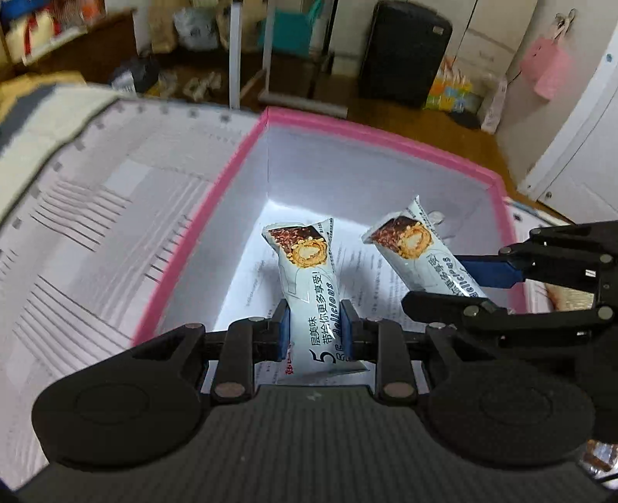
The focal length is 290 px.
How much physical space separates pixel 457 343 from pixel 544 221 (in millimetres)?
430

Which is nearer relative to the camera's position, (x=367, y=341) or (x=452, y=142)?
(x=367, y=341)

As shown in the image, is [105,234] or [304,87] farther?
[304,87]

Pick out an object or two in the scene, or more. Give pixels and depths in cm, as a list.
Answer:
- pale blue snack bar (309, 279): 14.2 cm
- black suitcase (406, 50): 105.0 cm

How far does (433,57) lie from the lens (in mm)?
1052

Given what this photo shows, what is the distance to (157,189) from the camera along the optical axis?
0.277 metres

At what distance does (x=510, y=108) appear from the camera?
1.177m

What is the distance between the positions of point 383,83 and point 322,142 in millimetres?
1252

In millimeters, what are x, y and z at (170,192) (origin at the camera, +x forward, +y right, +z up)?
(277, -149, 51)

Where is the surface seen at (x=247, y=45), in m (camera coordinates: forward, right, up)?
(1.047, -0.290, 0.863)

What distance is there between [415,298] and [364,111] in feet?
4.181

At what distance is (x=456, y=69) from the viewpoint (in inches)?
48.63

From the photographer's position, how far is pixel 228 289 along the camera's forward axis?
227mm

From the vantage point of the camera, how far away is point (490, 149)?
1275 millimetres

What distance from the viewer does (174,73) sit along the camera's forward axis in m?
1.143

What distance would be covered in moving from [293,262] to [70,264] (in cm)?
24.0

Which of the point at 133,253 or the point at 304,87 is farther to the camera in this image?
the point at 304,87

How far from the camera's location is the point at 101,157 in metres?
0.300
